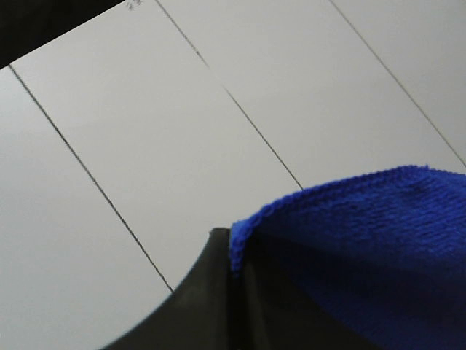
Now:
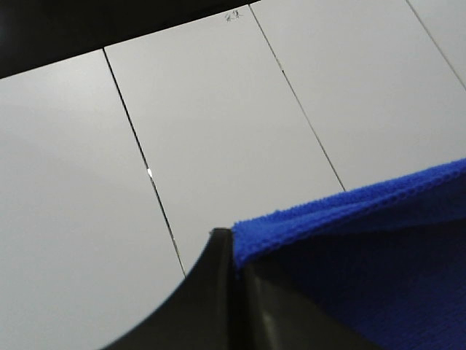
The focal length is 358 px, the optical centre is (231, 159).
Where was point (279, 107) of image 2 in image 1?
[201, 88]
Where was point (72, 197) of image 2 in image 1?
[25, 222]
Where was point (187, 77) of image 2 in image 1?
[105, 77]
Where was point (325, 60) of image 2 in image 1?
[233, 32]
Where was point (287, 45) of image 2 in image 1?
[195, 24]
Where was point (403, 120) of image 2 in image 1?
[312, 75]
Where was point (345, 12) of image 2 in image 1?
out of view
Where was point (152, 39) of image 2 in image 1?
[58, 44]
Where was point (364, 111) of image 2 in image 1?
[277, 74]
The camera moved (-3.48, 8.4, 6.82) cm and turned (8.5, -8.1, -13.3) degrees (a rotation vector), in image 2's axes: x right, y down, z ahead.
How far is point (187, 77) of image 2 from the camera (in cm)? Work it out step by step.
Same point in image 1: (105, 77)
Lens distortion: small
With the camera's turn undone = (105, 77) rotated by (-8.5, 8.1, 13.3) degrees = (176, 114)
Shift in y = 114 - 77 = 37 px
Pixels from centre = 114 - 159 = -45 px
Depth = (focal length * move down - pixels from centre * move ahead) / shift = (358 * 8.4 - (-45) * 6.82) / 37 = (3007.2 - (-306.9)) / 37 = 3314.1 / 37 = 89.6 cm
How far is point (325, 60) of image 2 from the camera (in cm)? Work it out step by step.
Same point in image 1: (233, 32)
Lens distortion: small
With the camera's turn undone = (233, 32) rotated by (-8.5, 8.1, 13.3) degrees = (305, 97)
Shift in y = 97 - 60 = 37 px
Pixels from centre = 97 - 159 = -62 px
Depth = (focal length * move down - pixels from centre * move ahead) / shift = (358 * 8.4 - (-62) * 6.82) / 37 = (3007.2 - (-422.84)) / 37 = 3430.04 / 37 = 92.7 cm
